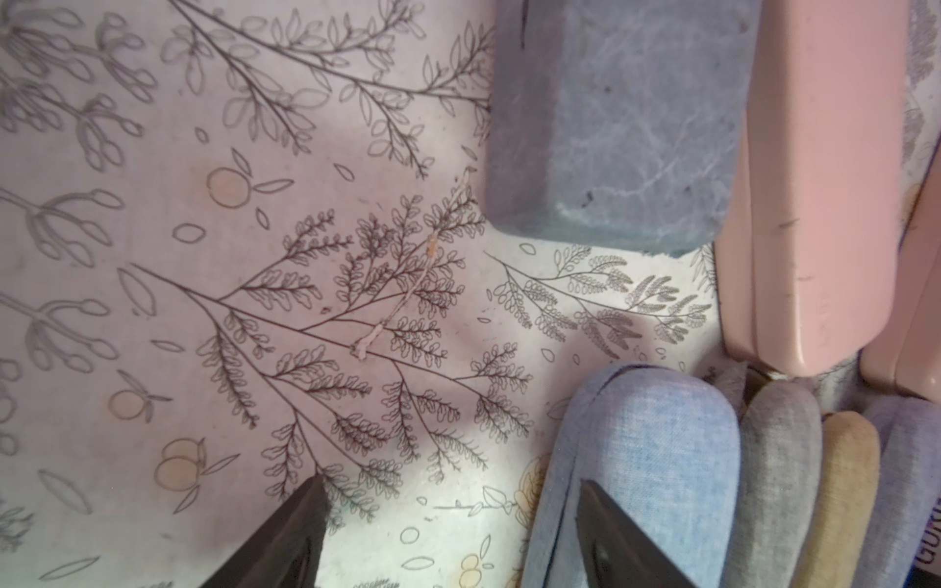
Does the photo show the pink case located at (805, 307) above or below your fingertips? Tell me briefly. In the photo, the pink case located at (805, 307) is above the fingertips.
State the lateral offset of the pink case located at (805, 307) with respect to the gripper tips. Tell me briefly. I'd say 128 mm right.
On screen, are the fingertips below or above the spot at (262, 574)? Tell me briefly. The fingertips appear above the spot at (262, 574) in the image.
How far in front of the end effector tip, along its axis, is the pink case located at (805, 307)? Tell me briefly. It's 46 mm.
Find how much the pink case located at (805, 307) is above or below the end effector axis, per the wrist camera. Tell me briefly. The pink case located at (805, 307) is 32 mm up.
